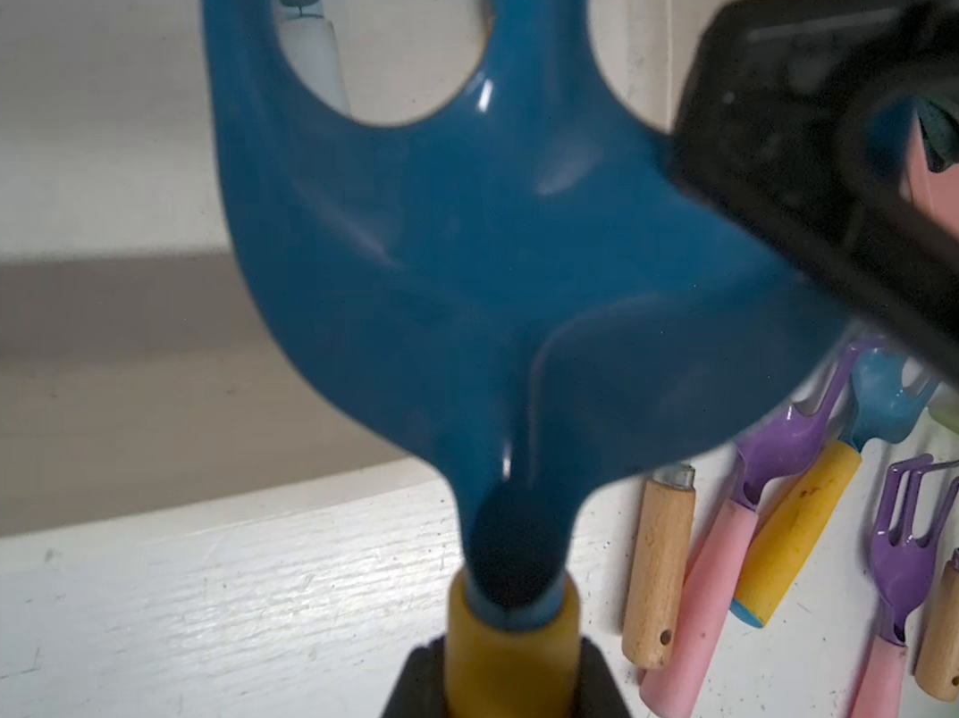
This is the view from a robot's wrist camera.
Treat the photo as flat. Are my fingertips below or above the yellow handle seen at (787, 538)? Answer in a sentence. In the photo, the fingertips are below the yellow handle seen at (787, 538).
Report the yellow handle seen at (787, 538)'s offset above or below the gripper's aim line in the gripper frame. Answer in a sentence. In the gripper's frame, the vertical correction needed to align with the yellow handle seen at (787, 538) is 139 millimeters down.
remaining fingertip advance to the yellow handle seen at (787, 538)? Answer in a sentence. Only counting the approach direction, the yellow handle seen at (787, 538) is forward of the fingertip plane by 164 millimeters.
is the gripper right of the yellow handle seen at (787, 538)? no
